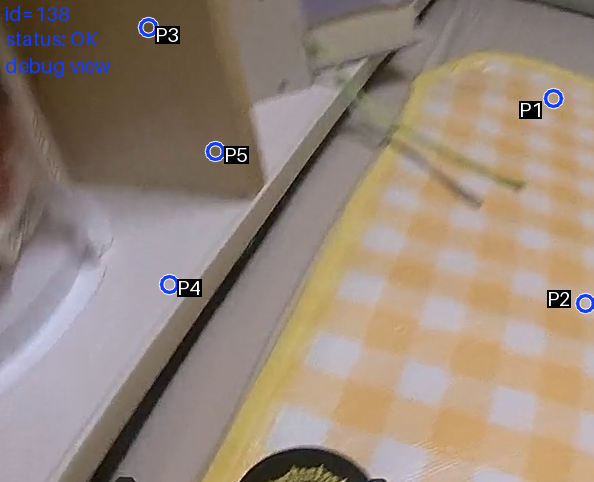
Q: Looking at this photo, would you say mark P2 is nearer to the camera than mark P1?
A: Yes.
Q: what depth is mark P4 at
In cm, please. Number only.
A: 25.4
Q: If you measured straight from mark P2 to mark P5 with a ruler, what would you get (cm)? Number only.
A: 21.1
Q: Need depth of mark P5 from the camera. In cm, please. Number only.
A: 28.0
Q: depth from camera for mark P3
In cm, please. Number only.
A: 24.3
